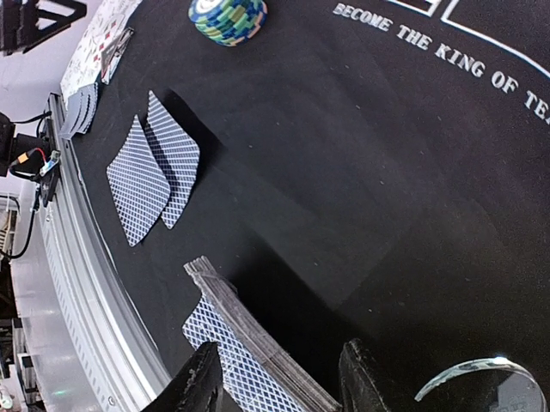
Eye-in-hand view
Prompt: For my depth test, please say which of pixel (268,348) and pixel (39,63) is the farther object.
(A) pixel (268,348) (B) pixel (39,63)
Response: (B)

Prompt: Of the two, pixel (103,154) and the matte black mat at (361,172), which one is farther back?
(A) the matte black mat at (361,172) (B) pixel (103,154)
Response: (B)

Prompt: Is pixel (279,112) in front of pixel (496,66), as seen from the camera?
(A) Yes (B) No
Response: (B)

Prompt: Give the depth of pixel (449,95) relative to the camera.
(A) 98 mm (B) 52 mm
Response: (A)

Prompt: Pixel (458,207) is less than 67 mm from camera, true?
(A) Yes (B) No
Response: (B)

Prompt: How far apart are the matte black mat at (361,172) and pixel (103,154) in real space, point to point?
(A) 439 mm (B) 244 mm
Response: (B)

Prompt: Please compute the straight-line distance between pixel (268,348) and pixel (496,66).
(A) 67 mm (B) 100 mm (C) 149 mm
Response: (C)

